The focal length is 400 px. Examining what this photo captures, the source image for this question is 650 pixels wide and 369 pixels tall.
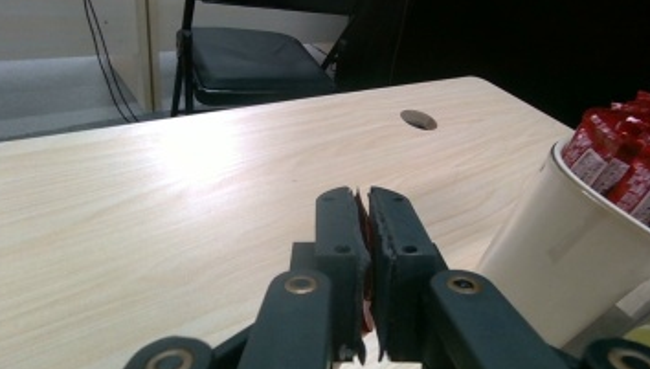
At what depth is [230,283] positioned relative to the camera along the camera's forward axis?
0.847 feet

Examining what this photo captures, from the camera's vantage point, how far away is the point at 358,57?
159.9cm

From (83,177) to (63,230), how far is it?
0.056 meters

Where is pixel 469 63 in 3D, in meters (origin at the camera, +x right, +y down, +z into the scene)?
(0.483, -0.406, 1.348)

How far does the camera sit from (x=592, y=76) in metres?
1.058

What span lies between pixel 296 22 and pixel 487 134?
1.347 m

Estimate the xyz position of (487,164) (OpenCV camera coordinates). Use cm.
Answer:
(18.8, -2.3, 46.4)

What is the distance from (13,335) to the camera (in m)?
0.202

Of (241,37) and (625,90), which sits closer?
(625,90)

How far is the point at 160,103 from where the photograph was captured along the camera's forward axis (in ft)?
4.878

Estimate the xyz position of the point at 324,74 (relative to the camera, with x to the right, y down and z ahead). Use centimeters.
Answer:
(-0.3, -31.1, 113.3)

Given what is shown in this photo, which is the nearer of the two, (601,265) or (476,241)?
(601,265)

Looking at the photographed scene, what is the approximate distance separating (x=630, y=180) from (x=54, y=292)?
0.310 meters

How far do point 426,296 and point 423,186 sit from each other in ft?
1.092

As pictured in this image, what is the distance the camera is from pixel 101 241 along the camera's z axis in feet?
0.856

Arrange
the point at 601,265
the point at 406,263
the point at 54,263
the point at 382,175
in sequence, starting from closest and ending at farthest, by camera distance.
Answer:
the point at 406,263 → the point at 601,265 → the point at 54,263 → the point at 382,175

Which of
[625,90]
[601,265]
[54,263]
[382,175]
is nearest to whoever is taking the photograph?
[601,265]

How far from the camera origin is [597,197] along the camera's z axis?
0.577 ft

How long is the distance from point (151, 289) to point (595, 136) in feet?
0.846

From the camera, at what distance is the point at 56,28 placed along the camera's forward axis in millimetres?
1145

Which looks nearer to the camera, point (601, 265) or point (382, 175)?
point (601, 265)

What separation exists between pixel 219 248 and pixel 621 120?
24.9 cm

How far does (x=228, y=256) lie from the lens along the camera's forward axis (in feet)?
0.902
